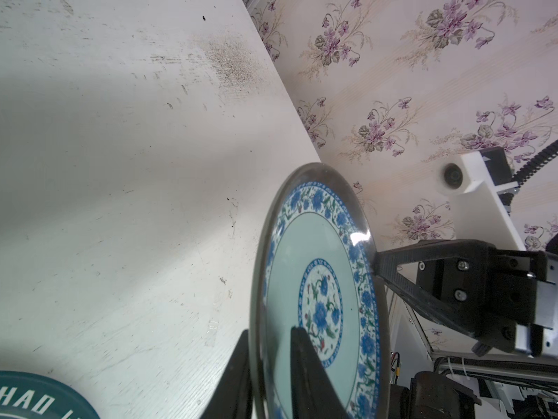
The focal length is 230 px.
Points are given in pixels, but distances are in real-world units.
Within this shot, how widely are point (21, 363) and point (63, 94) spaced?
0.215 meters

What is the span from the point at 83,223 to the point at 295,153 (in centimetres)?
35.7

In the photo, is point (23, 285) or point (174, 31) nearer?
point (23, 285)

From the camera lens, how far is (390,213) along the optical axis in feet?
1.971

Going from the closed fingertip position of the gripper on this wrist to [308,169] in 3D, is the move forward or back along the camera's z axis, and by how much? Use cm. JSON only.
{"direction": "forward", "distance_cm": 2.5}

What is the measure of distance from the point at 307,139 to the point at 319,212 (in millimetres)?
407

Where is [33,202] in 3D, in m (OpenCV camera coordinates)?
(-0.200, -0.006, 0.188)

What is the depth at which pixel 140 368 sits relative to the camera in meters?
0.208

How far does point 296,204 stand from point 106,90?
0.868 ft

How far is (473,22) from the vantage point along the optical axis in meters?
0.395

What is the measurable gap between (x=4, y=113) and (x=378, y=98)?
0.569 m

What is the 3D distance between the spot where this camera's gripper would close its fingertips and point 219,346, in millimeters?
202

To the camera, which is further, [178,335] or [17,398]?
[178,335]

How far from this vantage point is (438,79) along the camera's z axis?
448 mm

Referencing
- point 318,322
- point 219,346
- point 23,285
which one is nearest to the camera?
point 318,322

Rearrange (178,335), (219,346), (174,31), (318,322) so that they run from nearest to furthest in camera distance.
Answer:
1. (318,322)
2. (178,335)
3. (219,346)
4. (174,31)

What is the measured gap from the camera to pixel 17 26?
0.211 m

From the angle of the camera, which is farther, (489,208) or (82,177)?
(82,177)

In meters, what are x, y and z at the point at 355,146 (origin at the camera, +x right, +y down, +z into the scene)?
(0.187, -0.146, 0.578)

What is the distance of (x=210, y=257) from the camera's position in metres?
0.284

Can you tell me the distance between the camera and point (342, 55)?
0.512 m

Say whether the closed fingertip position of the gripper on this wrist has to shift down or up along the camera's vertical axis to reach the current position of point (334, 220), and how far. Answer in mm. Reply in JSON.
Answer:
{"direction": "up", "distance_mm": 42}

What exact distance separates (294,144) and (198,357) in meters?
0.375

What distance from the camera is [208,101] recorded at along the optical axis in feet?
1.144

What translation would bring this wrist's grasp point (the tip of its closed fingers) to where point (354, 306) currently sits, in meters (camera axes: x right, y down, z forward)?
(0.053, 0.012, 0.066)

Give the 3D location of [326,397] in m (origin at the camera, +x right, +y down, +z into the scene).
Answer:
(0.012, 0.046, 0.062)

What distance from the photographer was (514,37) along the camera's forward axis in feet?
1.247
